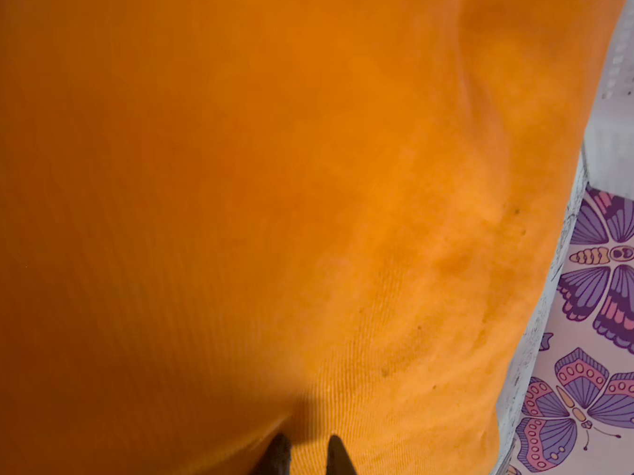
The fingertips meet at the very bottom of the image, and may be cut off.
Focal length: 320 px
Query: How far do I shift left or right to line up with the orange cloth at pixel <330, 190> (centimetres)? Return JSON. Count left as positive.
Result: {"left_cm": -0.5}
Query: How far in front of the tool tip does the orange cloth at pixel <330, 190> sit along the tool axis, ignoring sideways offset (centimetres)? Return JSON.
Result: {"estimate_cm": 0.8}
Query: To line the tool tip up with the orange cloth at pixel <330, 190>, do you move up or down in the image? Return JSON.
Result: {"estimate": "up"}
